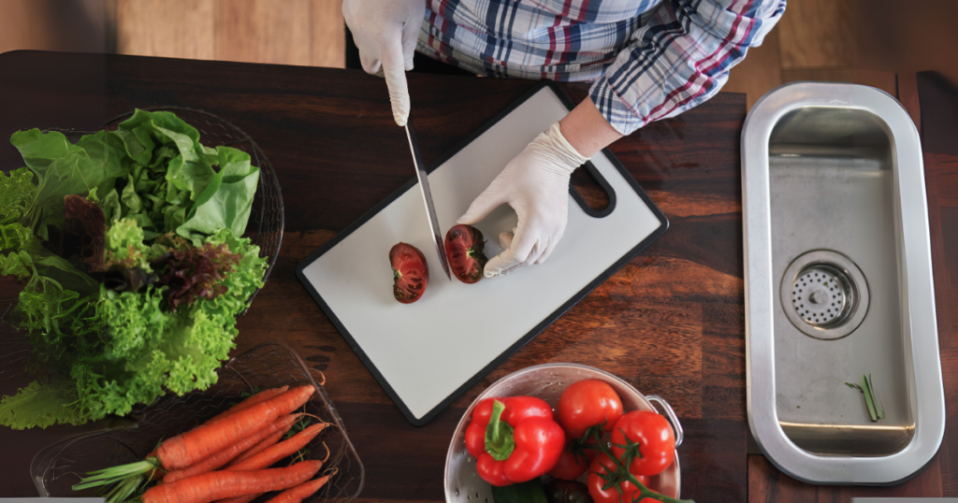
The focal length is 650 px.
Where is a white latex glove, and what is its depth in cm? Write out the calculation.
Location: (530, 201)
Edges: (494, 276), (558, 122)
Span in the image = sqrt((558 - 494)**2 + (276 - 122)**2) = 167 px
True span ~ 18.1 cm
Depth = focal length * true span / span in the image = 650 * 18.1 / 167 = 70.4 cm
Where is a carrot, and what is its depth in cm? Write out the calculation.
Location: (203, 438)
Edges: (73, 489), (314, 389)
Span in the image = sqrt((314 - 73)**2 + (489 - 389)**2) = 261 px
True span ~ 26.5 cm
Depth = focal length * true span / span in the image = 650 * 26.5 / 261 = 66.0 cm
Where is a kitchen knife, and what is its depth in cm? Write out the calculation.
Location: (428, 197)
Edges: (408, 119), (450, 280)
Span in the image = sqrt((450 - 408)**2 + (280 - 119)**2) = 166 px
True span ~ 18.2 cm
Depth = focal length * true span / span in the image = 650 * 18.2 / 166 = 71.3 cm
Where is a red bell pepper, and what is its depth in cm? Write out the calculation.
Location: (514, 438)
Edges: (466, 441), (564, 437)
Span in the image = sqrt((564 - 466)**2 + (441 - 437)**2) = 98 px
True span ~ 8.8 cm
Depth = focal length * true span / span in the image = 650 * 8.8 / 98 = 58.4 cm
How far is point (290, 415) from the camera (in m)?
0.687
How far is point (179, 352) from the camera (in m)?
0.542
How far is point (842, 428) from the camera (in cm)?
81.4
